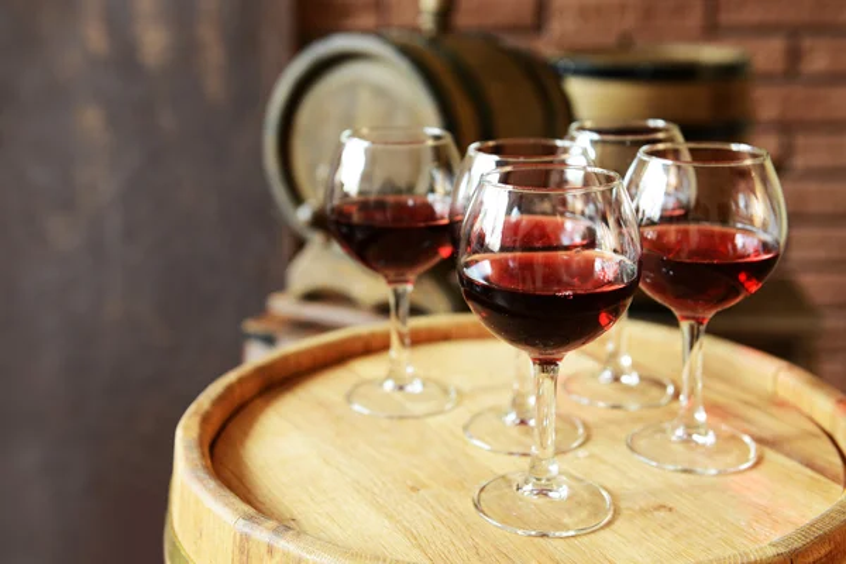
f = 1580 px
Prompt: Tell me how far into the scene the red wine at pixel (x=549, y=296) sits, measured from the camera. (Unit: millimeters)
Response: 833 millimeters

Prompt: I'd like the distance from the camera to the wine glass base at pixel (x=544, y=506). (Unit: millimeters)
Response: 864 millimeters

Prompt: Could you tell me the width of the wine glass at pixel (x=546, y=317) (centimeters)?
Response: 7.8 centimeters

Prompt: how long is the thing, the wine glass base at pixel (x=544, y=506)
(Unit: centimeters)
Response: 7.6 centimeters

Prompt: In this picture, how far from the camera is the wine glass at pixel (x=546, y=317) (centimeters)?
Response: 83.5 centimeters

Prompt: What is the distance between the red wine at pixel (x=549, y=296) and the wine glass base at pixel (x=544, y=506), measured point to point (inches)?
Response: 4.7 inches

